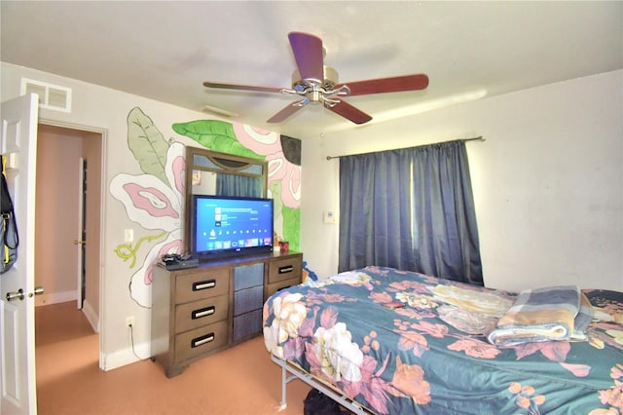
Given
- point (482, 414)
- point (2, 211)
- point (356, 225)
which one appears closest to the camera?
point (482, 414)

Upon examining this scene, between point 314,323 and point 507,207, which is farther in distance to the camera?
point 507,207

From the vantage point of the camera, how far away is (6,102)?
5.70 ft

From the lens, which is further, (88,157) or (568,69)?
(88,157)

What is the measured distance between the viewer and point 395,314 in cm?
167

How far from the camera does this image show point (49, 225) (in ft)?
12.8

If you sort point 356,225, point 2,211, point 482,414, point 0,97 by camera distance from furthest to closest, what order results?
point 356,225, point 0,97, point 2,211, point 482,414

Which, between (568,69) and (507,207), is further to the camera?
(507,207)

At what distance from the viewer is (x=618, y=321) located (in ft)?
4.75

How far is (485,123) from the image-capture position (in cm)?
254

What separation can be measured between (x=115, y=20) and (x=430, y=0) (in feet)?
5.43

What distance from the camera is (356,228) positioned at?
334 cm

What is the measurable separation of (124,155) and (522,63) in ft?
10.7

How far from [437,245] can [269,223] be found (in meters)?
1.90

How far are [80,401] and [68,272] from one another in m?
2.78

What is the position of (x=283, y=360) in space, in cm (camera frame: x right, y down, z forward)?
(-19, 107, 195)

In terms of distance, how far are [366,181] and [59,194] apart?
4266mm

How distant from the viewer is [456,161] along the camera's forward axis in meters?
2.63

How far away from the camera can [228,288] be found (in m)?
2.73

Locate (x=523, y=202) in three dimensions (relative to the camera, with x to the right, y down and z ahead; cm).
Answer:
(178, -5, 236)

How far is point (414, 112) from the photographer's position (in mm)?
2928

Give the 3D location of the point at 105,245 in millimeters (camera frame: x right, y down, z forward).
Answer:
(-1812, 338, 2467)

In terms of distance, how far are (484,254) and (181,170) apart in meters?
3.05
